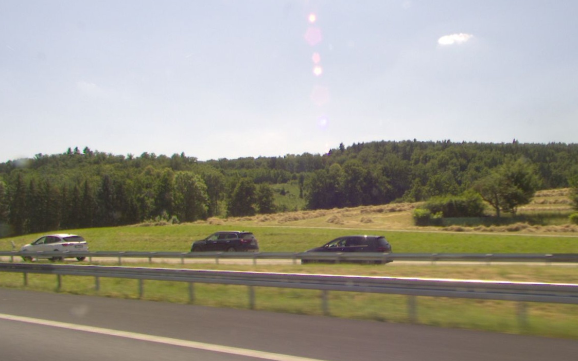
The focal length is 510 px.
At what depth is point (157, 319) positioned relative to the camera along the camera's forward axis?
960cm

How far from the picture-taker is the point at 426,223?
5372cm

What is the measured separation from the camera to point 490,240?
125ft

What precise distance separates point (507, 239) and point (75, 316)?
35869 millimetres

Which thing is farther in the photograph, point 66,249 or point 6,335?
point 66,249

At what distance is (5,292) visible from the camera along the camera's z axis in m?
15.1

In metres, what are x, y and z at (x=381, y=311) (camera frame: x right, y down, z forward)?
(1.81, 2.46, 9.62)

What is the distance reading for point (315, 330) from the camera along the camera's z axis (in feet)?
26.9

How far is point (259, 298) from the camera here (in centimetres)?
1272

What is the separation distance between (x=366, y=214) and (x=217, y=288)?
175ft

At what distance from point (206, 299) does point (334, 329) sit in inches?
195

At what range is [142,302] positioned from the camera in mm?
12375

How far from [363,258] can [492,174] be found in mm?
42856

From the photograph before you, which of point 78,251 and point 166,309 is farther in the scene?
point 78,251

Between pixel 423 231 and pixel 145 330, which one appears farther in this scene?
pixel 423 231

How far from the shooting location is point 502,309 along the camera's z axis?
10.1 m

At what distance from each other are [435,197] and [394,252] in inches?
1572

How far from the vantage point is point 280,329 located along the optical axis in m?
8.36

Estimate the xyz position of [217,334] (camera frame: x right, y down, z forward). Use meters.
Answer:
(-1.13, 2.38, 8.06)

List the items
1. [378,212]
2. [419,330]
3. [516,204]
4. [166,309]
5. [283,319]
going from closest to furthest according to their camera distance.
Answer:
[419,330] < [283,319] < [166,309] < [516,204] < [378,212]

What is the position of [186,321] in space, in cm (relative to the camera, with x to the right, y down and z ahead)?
(-190, 254, 944)

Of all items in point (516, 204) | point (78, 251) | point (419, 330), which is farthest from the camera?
point (516, 204)

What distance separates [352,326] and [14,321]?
6.24 metres
